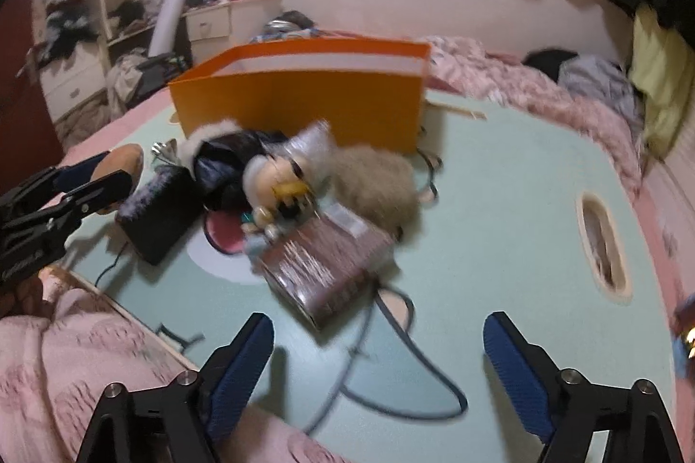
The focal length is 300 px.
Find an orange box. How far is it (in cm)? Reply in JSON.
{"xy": [363, 85], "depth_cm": 18.7}
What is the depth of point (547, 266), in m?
0.155
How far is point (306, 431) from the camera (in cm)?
9.7
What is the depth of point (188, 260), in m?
0.152
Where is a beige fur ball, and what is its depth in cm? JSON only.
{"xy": [374, 183], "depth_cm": 15.3}
